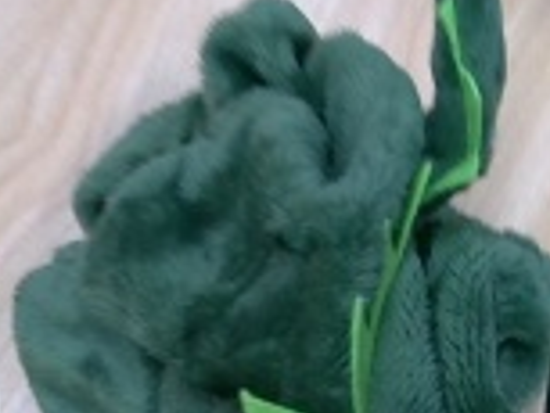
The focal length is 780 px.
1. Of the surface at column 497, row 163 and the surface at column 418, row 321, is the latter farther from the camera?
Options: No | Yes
No
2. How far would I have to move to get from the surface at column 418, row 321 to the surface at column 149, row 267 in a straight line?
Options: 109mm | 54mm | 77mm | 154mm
54mm
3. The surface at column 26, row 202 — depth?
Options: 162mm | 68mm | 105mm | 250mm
250mm
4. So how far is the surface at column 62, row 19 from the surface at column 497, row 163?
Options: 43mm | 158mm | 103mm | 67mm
158mm
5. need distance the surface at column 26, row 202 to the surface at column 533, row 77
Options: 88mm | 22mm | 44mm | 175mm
175mm
